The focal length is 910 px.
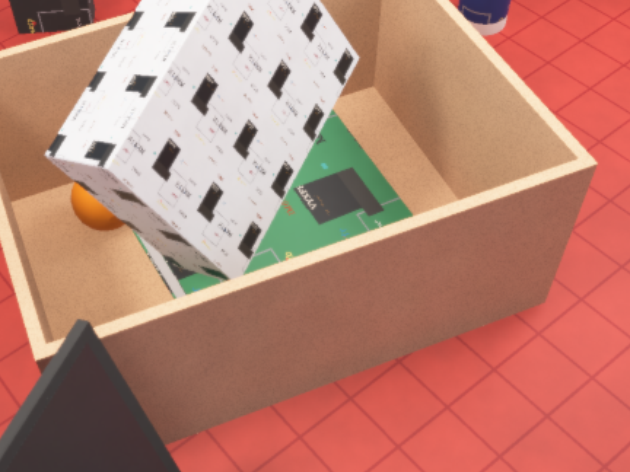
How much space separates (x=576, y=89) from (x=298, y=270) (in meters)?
0.48

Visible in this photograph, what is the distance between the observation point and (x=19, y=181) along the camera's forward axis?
827mm

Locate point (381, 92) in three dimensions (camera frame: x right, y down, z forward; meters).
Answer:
(0.066, -0.145, 0.933)

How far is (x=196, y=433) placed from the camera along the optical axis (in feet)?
2.31

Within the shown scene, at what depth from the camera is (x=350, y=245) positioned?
0.61 meters

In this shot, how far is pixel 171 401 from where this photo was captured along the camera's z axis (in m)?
0.65

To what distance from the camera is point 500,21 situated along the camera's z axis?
3.257 feet

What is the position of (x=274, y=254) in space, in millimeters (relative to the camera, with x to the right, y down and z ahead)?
(-32, 14, 724)

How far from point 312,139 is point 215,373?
18.5 centimetres

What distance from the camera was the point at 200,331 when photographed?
0.60 m

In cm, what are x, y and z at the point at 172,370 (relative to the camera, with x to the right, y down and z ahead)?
(-9.7, 9.3, 62.2)

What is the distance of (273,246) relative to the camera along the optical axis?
72.7 centimetres

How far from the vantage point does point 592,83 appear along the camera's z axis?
95.5cm

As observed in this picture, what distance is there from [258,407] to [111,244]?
212 mm

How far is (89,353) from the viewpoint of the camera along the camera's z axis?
0.51 m
